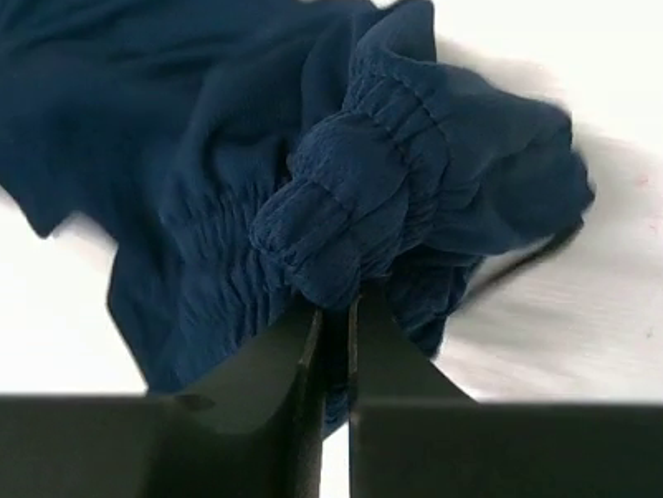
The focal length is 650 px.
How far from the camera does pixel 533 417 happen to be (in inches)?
1.33

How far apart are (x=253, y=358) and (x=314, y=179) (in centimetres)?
4.7

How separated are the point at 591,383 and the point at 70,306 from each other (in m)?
0.356

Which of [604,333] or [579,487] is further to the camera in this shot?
[604,333]

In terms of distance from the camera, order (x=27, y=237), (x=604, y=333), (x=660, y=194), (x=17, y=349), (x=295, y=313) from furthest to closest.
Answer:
(x=17, y=349), (x=27, y=237), (x=604, y=333), (x=660, y=194), (x=295, y=313)

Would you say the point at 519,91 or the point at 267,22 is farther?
the point at 267,22

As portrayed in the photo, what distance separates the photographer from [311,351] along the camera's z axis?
0.324 feet

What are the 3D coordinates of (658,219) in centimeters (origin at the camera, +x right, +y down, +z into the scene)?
(14.3, -1.3, 27.3)

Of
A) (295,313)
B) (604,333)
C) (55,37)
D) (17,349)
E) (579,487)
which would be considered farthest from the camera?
(17,349)

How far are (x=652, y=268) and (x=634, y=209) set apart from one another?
2.9cm

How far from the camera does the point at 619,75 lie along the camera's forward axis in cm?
26.0

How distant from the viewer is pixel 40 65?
364mm

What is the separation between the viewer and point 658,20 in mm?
247

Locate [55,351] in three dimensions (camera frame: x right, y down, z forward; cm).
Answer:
(-20.8, 7.7, 50.6)

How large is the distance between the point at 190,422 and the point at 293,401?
0.135ft

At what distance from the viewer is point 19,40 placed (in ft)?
1.226

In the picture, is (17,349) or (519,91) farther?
(17,349)

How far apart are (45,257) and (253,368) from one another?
430 mm

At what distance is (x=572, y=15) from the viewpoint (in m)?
0.260

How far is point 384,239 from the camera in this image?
134 mm

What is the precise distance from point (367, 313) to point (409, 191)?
35 mm

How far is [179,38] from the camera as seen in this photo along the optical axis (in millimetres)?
334

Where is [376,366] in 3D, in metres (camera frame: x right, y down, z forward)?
(0.006, 0.016, 0.090)
